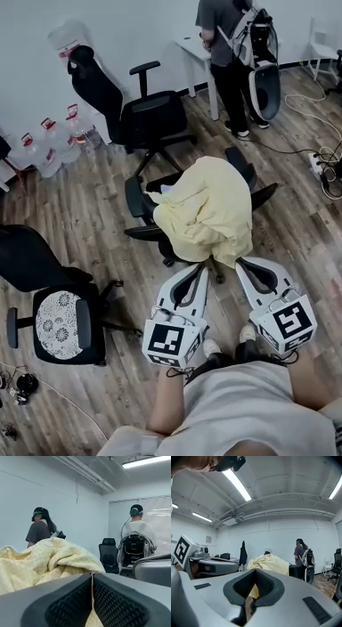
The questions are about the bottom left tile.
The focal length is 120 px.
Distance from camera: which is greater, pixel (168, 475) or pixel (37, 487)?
pixel (168, 475)
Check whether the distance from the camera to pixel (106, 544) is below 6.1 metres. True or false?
true
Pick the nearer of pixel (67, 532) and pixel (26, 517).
pixel (26, 517)
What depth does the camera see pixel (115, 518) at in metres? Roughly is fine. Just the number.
3.8
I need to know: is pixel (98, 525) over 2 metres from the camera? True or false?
true
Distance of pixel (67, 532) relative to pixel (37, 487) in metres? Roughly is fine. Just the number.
1.2
